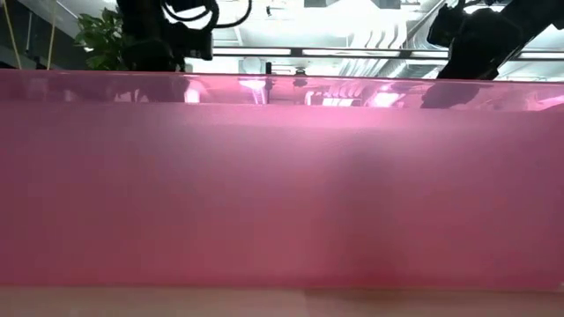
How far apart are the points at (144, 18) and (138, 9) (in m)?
0.01
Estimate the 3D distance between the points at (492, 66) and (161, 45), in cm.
38.2
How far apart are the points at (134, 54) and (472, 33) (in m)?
0.42
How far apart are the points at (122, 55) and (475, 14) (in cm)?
39.7
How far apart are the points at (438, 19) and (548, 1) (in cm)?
12.1
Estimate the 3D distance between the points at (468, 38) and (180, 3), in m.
0.39
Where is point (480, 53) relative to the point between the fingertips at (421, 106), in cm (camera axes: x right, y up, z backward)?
3.4, 5.0, 7.2
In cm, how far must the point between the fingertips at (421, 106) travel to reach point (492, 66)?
9.5
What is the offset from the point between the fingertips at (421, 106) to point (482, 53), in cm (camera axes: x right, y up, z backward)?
3.6, 5.0, 7.3
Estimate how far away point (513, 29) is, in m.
0.30
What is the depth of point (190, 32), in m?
0.40
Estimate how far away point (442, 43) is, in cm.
42.8
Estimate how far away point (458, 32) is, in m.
0.34
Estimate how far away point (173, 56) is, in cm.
34.8
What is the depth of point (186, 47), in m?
0.40
